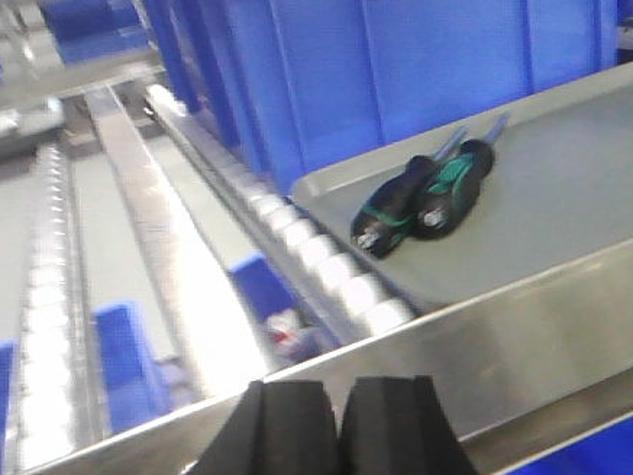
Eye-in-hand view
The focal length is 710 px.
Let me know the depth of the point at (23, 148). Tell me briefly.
From where the picture was taken, the point at (23, 148) is about 929 mm away.

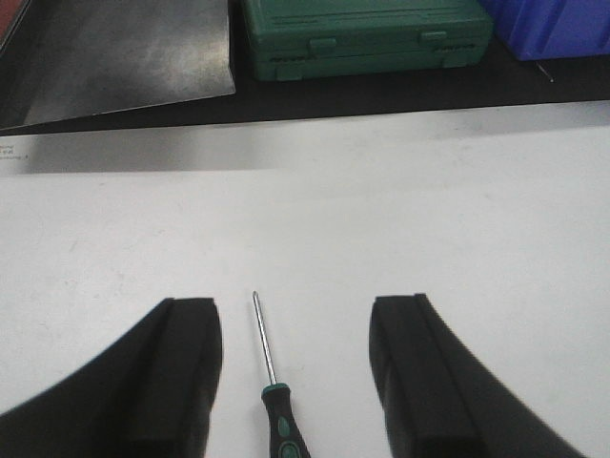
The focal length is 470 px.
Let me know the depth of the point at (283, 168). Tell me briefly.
From where the picture was taken, the point at (283, 168) is about 613 mm away.

